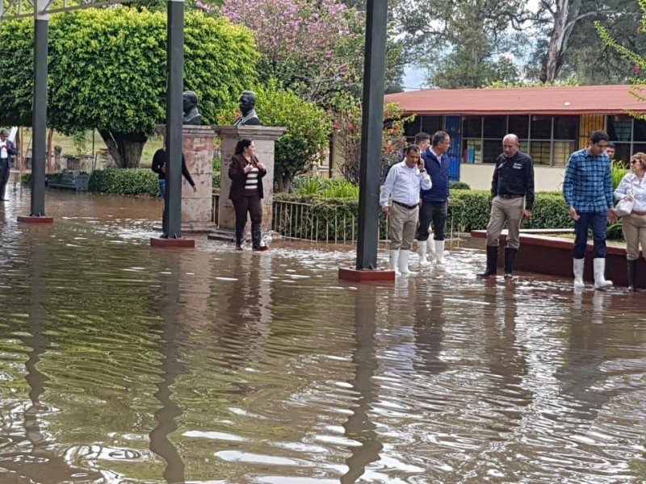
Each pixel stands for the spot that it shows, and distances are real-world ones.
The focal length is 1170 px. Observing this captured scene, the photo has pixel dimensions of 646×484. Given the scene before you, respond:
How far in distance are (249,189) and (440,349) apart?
8026 millimetres

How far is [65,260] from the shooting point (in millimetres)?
14227

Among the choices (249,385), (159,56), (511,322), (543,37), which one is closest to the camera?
(249,385)

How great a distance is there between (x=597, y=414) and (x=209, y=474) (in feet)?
8.31

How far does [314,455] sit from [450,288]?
7.24 meters

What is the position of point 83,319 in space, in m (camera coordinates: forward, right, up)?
(9.57, -1.96, -0.63)

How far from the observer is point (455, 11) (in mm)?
52750

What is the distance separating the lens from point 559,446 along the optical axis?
5863 mm

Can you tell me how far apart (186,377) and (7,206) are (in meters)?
18.7

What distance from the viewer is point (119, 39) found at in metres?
31.4

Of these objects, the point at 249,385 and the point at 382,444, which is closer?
the point at 382,444

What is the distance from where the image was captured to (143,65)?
31.7 metres

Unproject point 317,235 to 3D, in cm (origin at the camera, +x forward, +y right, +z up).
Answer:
(1853, -8, 11)

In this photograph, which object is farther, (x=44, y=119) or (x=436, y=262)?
(x=44, y=119)

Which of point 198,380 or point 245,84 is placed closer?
point 198,380

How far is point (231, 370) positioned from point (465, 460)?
235cm

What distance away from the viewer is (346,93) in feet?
112

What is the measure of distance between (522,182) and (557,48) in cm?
3702

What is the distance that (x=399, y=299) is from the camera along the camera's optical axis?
452 inches

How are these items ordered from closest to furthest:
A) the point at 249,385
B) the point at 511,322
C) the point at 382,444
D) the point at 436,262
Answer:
the point at 382,444 → the point at 249,385 → the point at 511,322 → the point at 436,262

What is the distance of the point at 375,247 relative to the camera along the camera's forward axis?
12969mm

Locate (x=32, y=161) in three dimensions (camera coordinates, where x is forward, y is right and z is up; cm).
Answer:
(2038, -506, 140)

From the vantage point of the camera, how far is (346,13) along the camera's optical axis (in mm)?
39781
